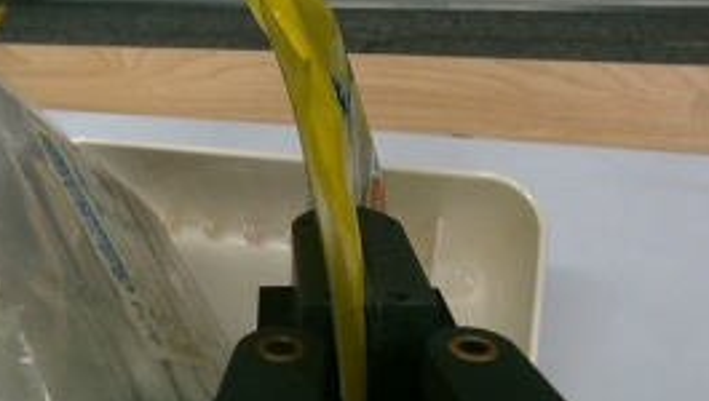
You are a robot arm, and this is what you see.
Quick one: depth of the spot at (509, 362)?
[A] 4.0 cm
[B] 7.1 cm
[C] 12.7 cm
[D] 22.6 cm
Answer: [B]
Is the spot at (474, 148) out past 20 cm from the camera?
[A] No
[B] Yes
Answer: [B]
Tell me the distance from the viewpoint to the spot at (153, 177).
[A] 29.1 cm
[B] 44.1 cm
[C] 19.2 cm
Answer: [A]
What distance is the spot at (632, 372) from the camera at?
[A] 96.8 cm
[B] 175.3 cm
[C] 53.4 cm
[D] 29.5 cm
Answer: [D]
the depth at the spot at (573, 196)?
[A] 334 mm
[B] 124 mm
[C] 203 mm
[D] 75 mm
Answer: [A]
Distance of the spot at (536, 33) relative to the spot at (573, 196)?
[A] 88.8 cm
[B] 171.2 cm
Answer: [A]
